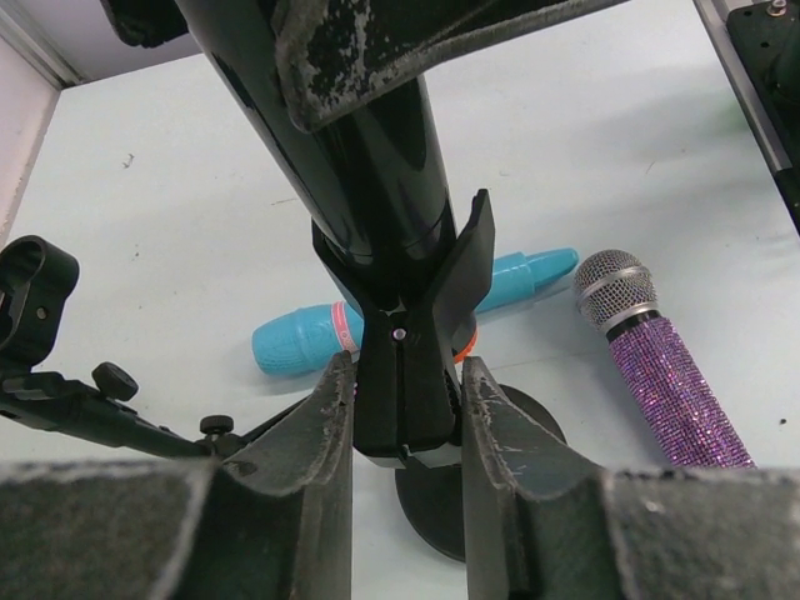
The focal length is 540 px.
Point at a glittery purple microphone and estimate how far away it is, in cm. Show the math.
Location: (686, 419)
Edge pixels: (628, 385), (688, 352)
Span in pixels = sqrt((688 - 628)^2 + (385 - 352)^2) = 68 px
Physical span ≈ 3.9 cm
Distance from the camera = focal length * physical span / span in pixels = 540 * 3.9 / 68 = 31.0 cm
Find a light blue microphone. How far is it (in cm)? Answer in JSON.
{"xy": [315, 331], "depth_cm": 37.1}
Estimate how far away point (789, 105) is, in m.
0.40
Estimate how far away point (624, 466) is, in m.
0.33
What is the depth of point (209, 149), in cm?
54.1
